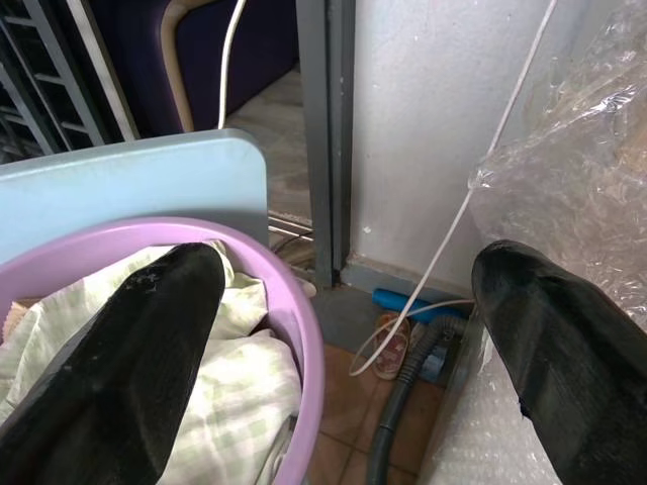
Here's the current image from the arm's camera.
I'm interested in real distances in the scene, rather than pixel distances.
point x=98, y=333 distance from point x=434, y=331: 0.88 m.
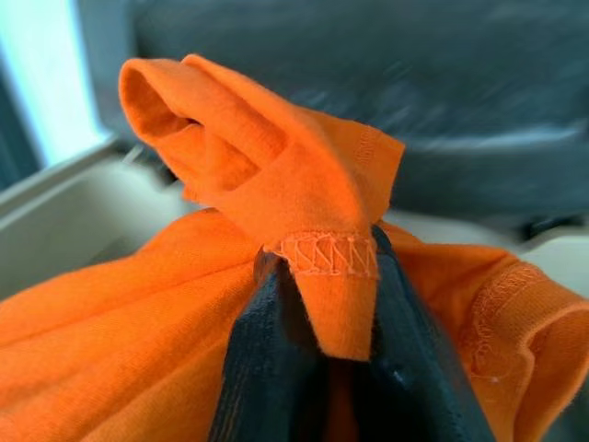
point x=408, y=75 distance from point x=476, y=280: 0.16 m.
